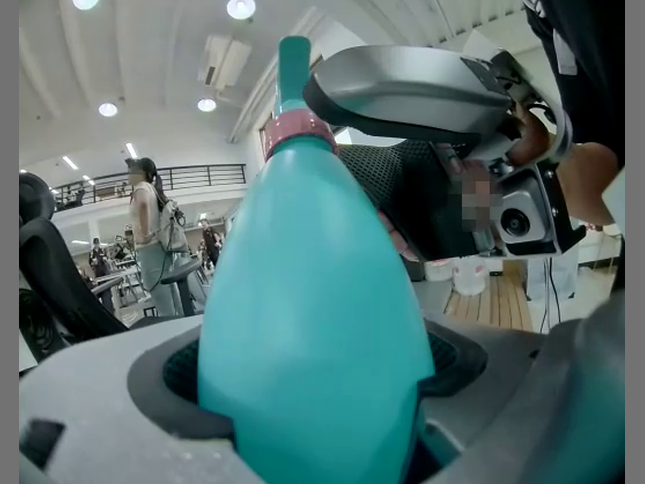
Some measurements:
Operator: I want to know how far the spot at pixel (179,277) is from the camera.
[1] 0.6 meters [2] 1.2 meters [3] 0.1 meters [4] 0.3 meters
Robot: 1
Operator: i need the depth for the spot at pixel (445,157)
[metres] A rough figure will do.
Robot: 0.1 meters.
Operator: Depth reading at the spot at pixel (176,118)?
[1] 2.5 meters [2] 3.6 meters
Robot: 2
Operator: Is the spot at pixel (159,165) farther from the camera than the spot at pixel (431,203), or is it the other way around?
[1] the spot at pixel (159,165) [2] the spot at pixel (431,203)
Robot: 1
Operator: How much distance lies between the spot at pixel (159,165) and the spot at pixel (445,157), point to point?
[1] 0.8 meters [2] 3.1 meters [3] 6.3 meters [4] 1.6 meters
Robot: 3
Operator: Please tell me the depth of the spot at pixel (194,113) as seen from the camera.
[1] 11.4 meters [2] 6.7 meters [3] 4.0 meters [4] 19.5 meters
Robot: 3
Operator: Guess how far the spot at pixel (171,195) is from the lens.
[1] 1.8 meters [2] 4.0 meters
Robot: 2
